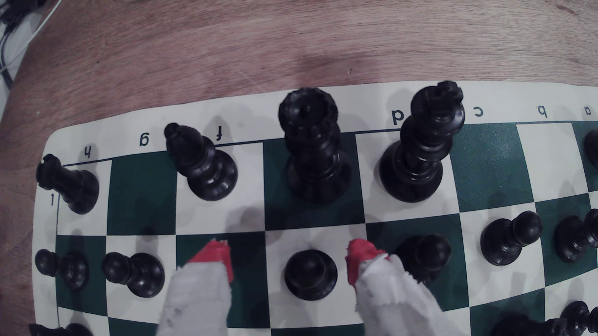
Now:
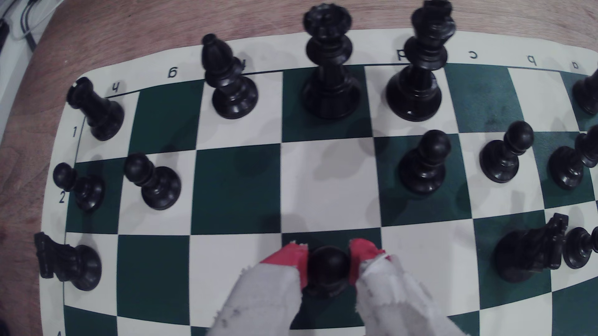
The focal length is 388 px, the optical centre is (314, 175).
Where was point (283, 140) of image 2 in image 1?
[267, 228]
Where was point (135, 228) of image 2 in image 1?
[124, 313]
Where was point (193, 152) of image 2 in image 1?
[173, 237]
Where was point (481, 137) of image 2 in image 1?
[484, 215]
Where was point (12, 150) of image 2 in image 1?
out of view
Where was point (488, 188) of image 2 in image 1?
[488, 272]
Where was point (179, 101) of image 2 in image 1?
[154, 176]
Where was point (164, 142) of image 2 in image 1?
[142, 224]
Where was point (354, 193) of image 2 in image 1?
[344, 287]
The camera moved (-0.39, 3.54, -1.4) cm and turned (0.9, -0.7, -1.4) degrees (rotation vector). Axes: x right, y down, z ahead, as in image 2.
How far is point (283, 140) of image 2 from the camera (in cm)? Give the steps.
Match in image 1: (267, 228)
Lens distortion: small
Without the rotation = (267, 228) rotated by (-0.9, 0.7, 1.4) degrees = (270, 233)
Parallax in y = 233 - 140 = 93 px
Pixels from centre = 233 - 175 = 58 px
Depth = (focal length * move down - pixels from centre * move ahead) / parallax = (388 * 3.54 - 58 * (-1.4)) / 93 = (1373.52 - (-81.2)) / 93 = 1454.72 / 93 = 15.6 cm
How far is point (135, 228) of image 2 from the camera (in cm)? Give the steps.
Match in image 1: (124, 313)
Lens distortion: too large to triangulate
Estimated depth ~ 14.7 cm
